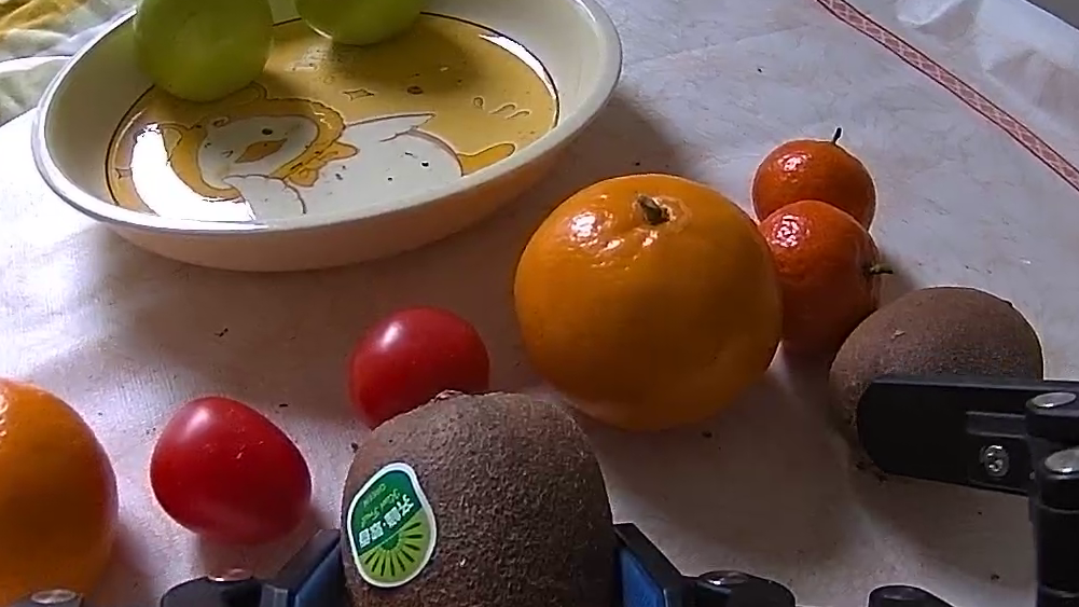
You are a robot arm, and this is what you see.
Determine the physical width of the large orange at (644, 284). Roughly is fine. Spell it out. Six centimetres.
Which of the smaller orange at (824, 171) and the large orange at (644, 284) is at the front, depth-wise? The large orange.
I need the actual distance from the large orange at (644, 284) to the smaller orange at (824, 171), not the on-screen one. Roughly is fine. Spell it out. Nine centimetres.
